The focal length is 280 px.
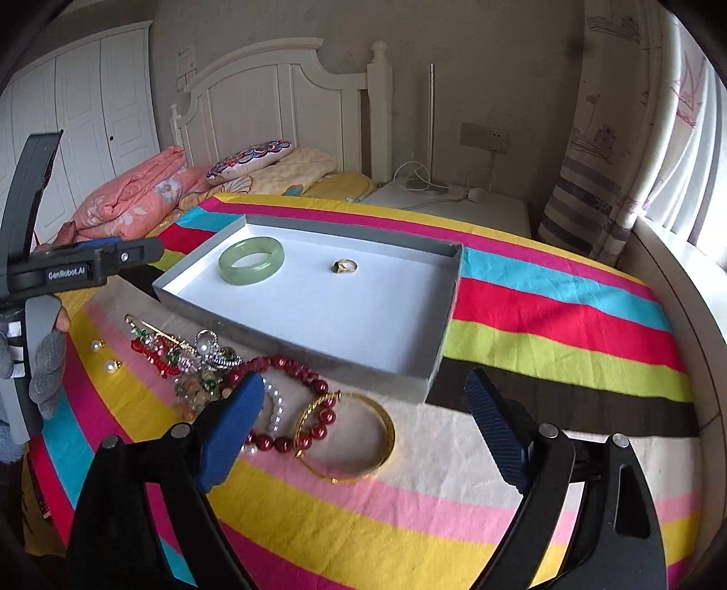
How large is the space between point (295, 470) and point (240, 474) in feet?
0.123

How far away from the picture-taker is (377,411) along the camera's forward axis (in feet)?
0.564

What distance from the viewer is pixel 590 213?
1.642 feet

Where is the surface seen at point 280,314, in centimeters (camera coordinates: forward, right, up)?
(24.5, -7.7, -1.3)

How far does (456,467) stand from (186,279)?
328 mm

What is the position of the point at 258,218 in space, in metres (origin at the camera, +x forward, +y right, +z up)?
(0.351, -0.146, 0.110)

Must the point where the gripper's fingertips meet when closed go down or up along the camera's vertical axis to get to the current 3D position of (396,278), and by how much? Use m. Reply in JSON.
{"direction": "up", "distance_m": 0.058}

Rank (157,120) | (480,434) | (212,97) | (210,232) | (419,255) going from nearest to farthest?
1. (480,434)
2. (419,255)
3. (210,232)
4. (212,97)
5. (157,120)

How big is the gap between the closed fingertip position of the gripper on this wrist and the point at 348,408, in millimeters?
61

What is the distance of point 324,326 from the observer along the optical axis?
0.233m

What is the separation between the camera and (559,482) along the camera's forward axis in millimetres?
46

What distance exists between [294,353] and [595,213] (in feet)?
2.390

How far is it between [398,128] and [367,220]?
0.764m

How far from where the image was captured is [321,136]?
1.027m

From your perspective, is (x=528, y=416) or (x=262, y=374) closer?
(x=528, y=416)

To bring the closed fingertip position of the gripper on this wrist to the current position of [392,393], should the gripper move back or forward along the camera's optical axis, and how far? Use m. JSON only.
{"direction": "forward", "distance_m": 0.047}

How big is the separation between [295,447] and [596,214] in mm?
760

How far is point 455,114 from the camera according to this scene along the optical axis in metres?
0.794

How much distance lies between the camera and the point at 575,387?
6.74 inches

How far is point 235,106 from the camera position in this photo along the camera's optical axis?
3.516 feet

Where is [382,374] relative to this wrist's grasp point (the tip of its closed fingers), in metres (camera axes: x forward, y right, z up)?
(0.034, 0.009, -0.008)

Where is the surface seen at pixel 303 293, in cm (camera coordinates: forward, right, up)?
(26.6, -6.0, 0.6)

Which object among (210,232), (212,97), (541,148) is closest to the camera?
(210,232)

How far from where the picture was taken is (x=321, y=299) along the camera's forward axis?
0.259 meters

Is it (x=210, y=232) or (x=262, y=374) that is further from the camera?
(x=210, y=232)

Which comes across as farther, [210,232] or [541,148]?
[541,148]

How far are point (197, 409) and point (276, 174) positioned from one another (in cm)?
90.9
